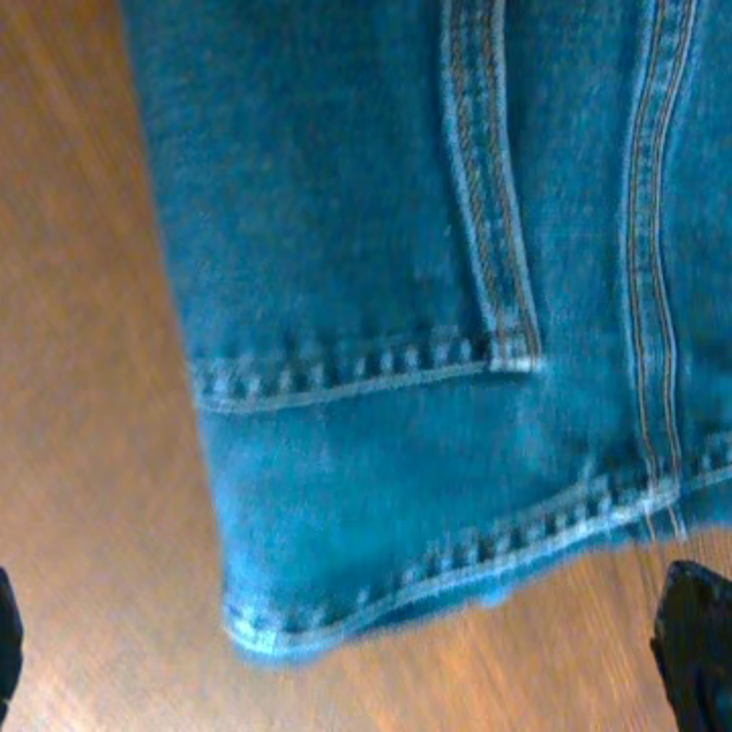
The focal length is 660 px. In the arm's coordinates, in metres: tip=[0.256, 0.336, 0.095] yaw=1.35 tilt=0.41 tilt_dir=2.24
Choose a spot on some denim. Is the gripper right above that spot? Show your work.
Denim: at (519, 204)
Spot straight below the gripper: (270, 478)
Error right in the image ≈ 0.059 m
Error up in the image ≈ 0.065 m
Image right, in the arm's axes = (cos(yaw), sin(yaw)) = (cos(1.35), sin(1.35)) = (0.219, 0.976)
Image up, in the arm's axes = (-sin(yaw), cos(yaw)) = (-0.976, 0.219)
Move = error right * image right + error up * image up = 0.059 * (0.219, 0.976) + 0.065 * (-0.976, 0.219) = (-0.051, 0.072) m
Goal = tip + move = (0.256, 0.336) + (-0.051, 0.072) = (0.205, 0.408) m
Distance to move = sqrt((-0.051)^2 + 0.072^2) = 0.088 m
Lined up (within 0.02 m)? 0.088 >= 0.02, so no
